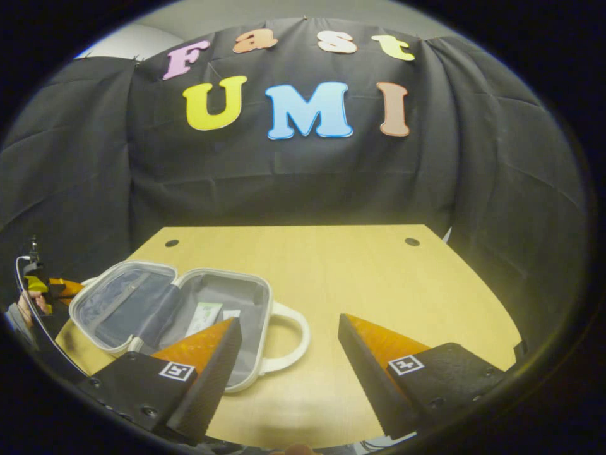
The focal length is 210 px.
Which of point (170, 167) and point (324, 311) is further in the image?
point (170, 167)

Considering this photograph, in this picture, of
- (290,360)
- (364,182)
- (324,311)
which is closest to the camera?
(290,360)

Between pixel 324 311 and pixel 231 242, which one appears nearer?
pixel 324 311

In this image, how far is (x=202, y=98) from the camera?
64.7 cm

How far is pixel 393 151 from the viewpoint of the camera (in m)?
0.738

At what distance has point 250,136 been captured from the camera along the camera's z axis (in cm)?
73.1

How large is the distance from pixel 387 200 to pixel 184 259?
82.8 centimetres

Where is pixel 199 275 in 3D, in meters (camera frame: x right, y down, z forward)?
(-0.222, 0.117, 0.384)

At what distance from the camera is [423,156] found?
72.9 cm

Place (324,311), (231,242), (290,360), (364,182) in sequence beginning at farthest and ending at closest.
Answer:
(364,182) > (231,242) > (324,311) > (290,360)

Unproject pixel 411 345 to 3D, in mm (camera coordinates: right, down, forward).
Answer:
(66, 76, 85)

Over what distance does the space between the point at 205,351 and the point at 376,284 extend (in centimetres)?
44.8

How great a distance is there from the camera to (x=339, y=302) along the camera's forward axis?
0.405m

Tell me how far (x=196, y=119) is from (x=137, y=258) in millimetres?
706

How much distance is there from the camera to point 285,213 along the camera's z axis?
0.863 metres

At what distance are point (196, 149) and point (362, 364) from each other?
963mm

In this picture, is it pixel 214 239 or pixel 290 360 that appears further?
pixel 214 239

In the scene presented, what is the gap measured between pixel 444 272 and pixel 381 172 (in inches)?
20.29

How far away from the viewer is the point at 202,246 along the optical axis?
602 mm

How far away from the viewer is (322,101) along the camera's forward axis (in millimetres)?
664

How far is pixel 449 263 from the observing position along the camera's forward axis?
1.656 feet

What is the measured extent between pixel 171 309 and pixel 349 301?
0.367 meters

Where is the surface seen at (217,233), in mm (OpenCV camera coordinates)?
(-313, 24, 691)
